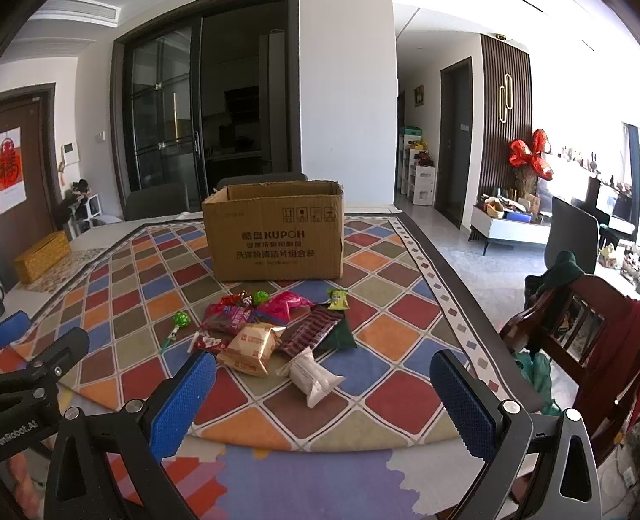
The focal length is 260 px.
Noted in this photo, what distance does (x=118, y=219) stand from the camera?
1.69 m

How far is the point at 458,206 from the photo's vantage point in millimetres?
2923

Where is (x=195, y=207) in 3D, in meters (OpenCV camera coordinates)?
(-0.959, -0.411, 1.815)

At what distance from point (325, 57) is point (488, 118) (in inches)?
68.41

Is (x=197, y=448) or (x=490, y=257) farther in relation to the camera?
(x=490, y=257)

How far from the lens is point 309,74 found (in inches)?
50.24

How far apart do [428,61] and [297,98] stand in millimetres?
3007

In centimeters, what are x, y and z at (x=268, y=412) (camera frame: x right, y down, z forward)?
(-5.3, 15.2, 22.5)

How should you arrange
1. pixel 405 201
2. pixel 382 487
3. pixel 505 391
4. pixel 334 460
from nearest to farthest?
pixel 382 487 < pixel 334 460 < pixel 505 391 < pixel 405 201

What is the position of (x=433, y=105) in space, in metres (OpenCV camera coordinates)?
(1.628, -2.275, 3.037)

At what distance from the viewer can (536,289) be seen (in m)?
0.47

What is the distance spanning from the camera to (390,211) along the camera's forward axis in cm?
83.6

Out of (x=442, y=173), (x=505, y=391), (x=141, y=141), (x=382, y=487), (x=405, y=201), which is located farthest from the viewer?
(x=405, y=201)

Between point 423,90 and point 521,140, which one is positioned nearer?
point 521,140

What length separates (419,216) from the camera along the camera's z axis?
317.7 centimetres

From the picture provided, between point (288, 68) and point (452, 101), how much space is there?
8.603ft

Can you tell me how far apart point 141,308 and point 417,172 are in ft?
12.20

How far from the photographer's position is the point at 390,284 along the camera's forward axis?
1.442 feet

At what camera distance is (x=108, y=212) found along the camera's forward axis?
1.70 m

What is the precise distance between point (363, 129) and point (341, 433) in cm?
158.5

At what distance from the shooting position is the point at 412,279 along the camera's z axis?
45.3 cm

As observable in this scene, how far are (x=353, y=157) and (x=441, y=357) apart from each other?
1591mm

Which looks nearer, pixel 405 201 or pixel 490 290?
pixel 490 290
